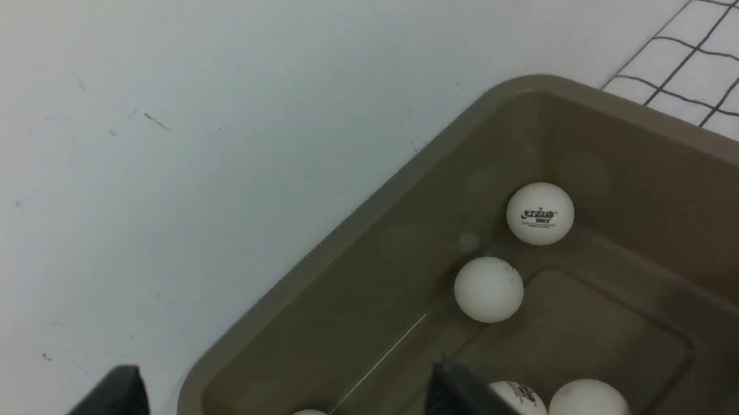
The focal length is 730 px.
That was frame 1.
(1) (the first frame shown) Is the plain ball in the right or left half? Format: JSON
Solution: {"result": "right"}
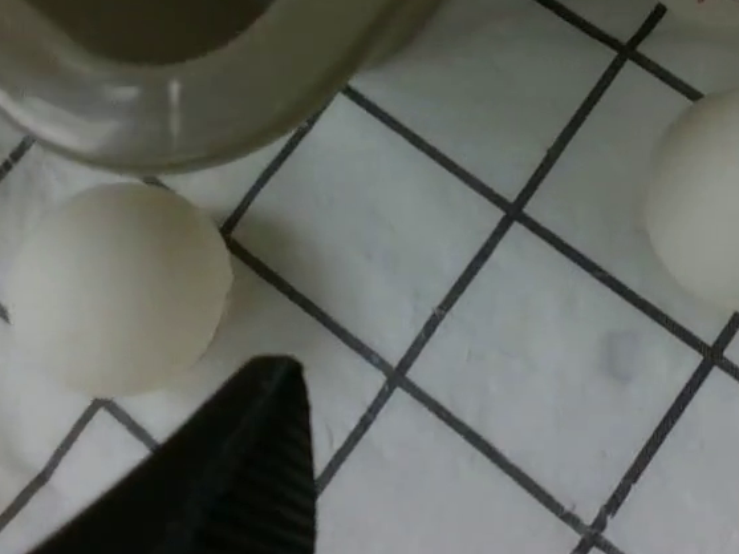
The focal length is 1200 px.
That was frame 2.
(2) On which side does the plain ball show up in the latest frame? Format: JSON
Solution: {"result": "left"}
